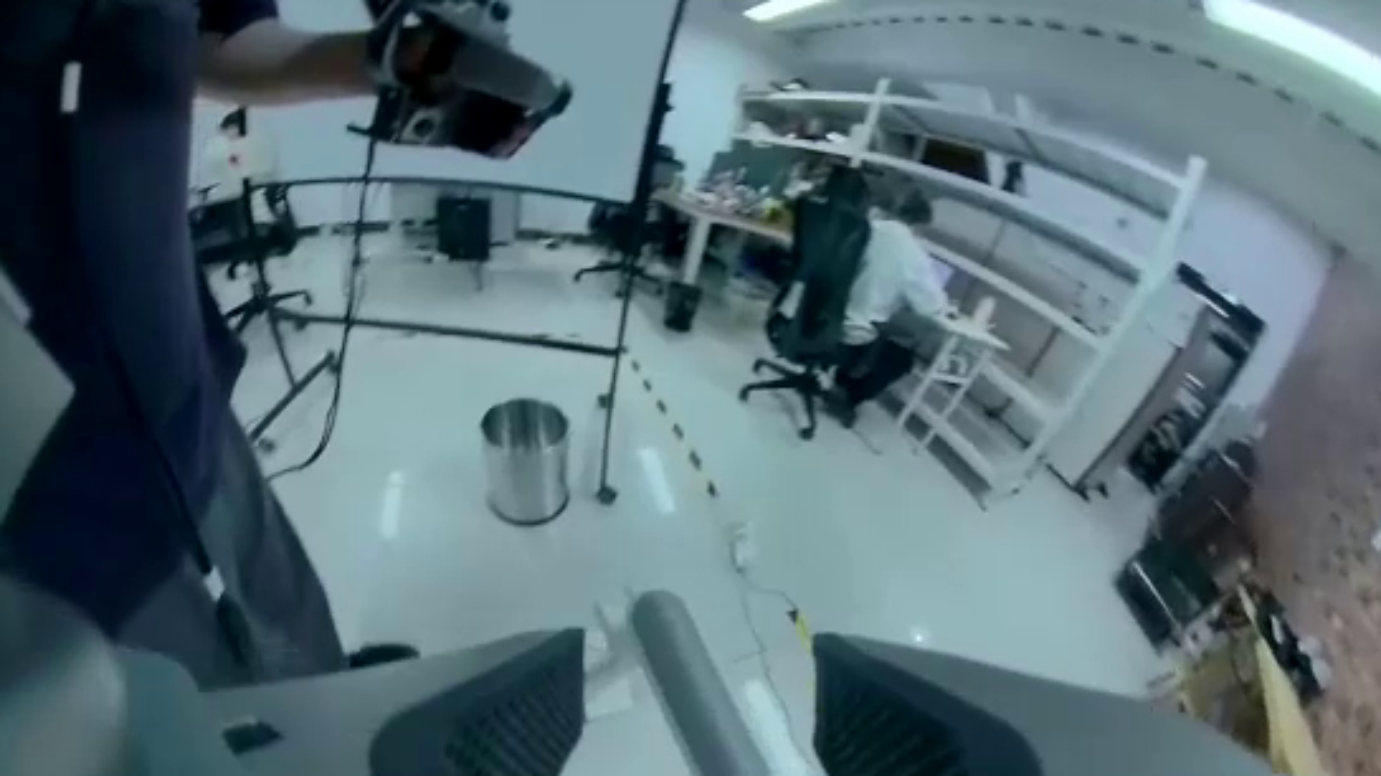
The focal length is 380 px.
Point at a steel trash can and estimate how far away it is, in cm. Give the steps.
Location: (525, 460)
Endpoints: (485, 461), (566, 461)
Span in the image = 566 - 485 = 81 px
Real span ≈ 21.4 cm
Distance = focal length × real span / span in the image = 380 × 21.4 / 81 = 100.4 cm
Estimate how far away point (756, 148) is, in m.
2.707
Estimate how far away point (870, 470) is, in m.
1.762
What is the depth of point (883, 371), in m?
1.781
